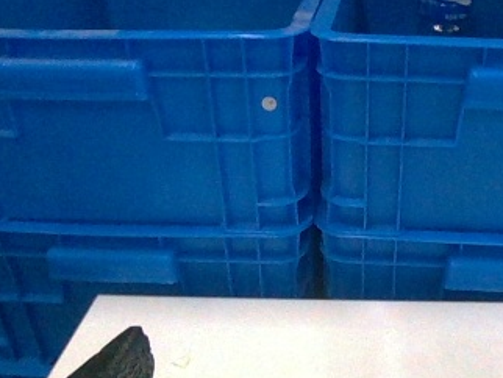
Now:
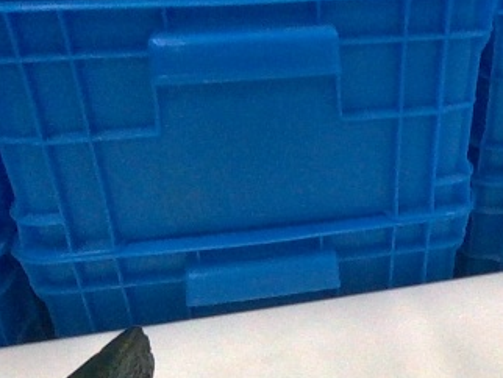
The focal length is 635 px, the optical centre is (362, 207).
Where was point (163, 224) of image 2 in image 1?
[438, 218]
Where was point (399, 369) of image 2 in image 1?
out of view
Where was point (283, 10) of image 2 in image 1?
out of view
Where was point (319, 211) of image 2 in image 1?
out of view
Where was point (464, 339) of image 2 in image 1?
out of view
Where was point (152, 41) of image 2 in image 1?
[472, 73]
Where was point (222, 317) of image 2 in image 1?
[472, 303]
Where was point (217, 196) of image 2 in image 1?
[488, 201]
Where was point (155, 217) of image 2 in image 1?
[433, 212]
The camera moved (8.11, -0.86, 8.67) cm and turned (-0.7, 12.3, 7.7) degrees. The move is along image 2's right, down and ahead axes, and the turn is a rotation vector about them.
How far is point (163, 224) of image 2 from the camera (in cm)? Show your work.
Same point in image 1: (438, 218)
Lens distortion: small
Corrected for the turn = (438, 218) rotated by (0.7, -12.3, -7.7) degrees = (302, 209)
Disparity in x = 302 - 163 = 139 px
Pixels from centre = 302 - 362 = -60 px
Depth = (focal length * move right - pixels from centre * move ahead) / disparity = (635 * 8.11 - (-60) * 8.67) / 139 = (5149.85 - (-520.2)) / 139 = 5670.05 / 139 = 40.8 cm
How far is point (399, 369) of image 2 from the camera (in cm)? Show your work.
Same point in image 1: out of view, so can't triangulate
Depth by eye ≈ 39.0 cm
